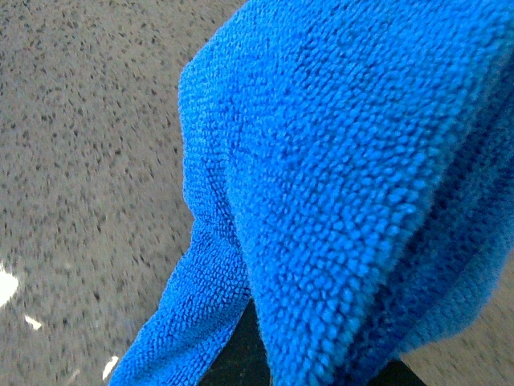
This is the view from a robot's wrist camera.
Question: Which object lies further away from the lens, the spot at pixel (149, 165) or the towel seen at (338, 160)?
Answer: the spot at pixel (149, 165)

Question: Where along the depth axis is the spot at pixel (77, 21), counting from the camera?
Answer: 15.2 centimetres

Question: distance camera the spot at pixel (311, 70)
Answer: 6.3 centimetres

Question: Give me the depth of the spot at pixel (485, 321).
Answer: 15.4 centimetres

